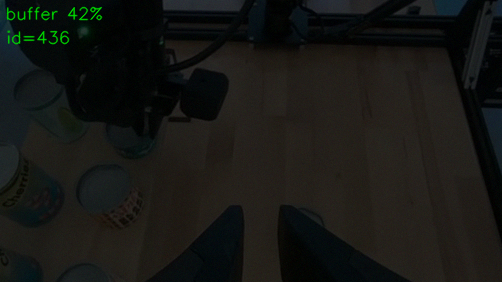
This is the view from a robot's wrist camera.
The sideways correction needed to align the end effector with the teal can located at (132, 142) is 130 millimetres to the left.
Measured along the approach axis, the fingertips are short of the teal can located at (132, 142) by 323 millimetres.
